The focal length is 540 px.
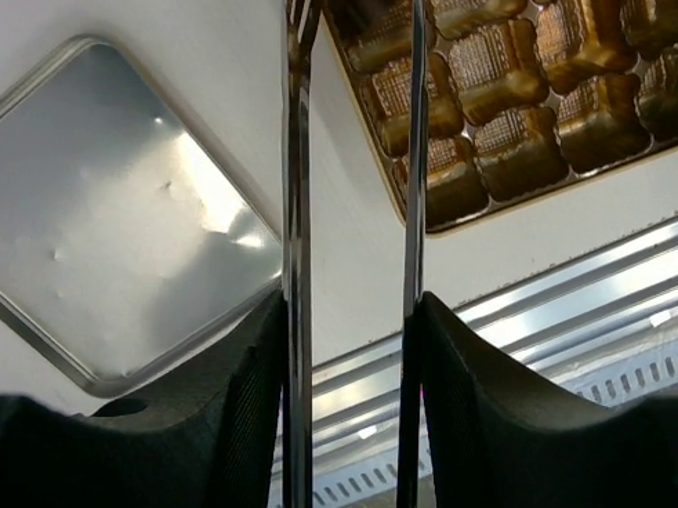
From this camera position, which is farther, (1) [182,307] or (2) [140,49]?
(1) [182,307]

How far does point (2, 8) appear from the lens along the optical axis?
29.2cm

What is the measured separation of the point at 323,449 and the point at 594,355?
0.21 m

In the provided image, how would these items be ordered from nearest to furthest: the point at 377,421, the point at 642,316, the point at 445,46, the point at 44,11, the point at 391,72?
the point at 445,46, the point at 391,72, the point at 44,11, the point at 642,316, the point at 377,421

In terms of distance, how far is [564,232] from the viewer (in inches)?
13.45

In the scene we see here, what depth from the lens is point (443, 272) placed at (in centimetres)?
35.5

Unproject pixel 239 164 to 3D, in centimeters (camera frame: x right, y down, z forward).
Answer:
(-5.9, -5.4, 32.7)

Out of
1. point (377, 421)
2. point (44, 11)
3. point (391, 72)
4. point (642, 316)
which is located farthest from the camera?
point (377, 421)

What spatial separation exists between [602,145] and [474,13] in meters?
0.10

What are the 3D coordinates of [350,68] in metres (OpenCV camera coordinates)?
(0.005, -0.086, 0.250)

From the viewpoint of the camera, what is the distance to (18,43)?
11.80 inches

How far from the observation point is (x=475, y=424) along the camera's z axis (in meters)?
0.07

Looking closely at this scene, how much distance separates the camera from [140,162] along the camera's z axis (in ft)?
1.07

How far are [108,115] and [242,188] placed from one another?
0.282 ft

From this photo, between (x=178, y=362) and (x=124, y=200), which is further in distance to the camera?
(x=178, y=362)

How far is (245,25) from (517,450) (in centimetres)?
28.8

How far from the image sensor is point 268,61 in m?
0.30

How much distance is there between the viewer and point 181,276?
36.0 cm

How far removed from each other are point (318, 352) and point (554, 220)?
0.598 ft

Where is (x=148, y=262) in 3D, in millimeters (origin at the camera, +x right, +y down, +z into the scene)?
(-123, 6, 356)

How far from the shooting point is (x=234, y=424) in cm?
7.7

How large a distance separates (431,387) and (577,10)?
0.24 m

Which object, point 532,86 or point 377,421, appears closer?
point 532,86
